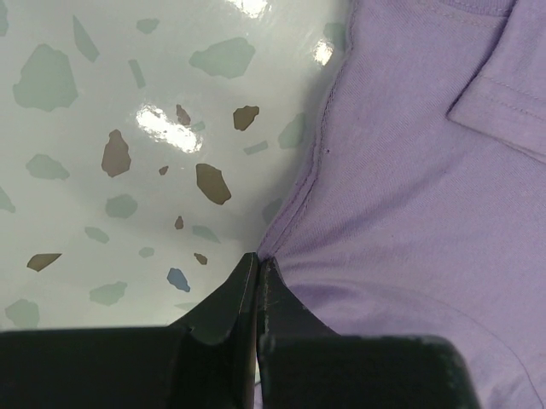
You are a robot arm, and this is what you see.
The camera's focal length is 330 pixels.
Guess how far the surface at (152,192) is from the lens. [mm] Use a full sentence.
From the lens, the surface at (152,192) is about 150 mm away.
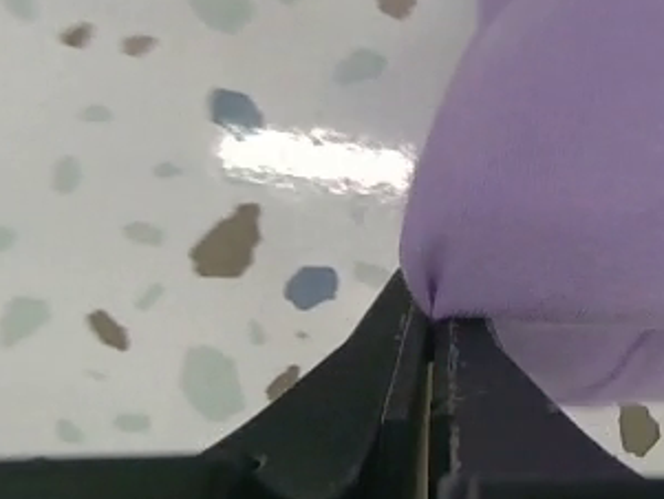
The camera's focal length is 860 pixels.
Guess how far the surface at (29,78) is from the lens. [mm] Use a full sentence.
From the lens, the surface at (29,78) is about 242 mm away.
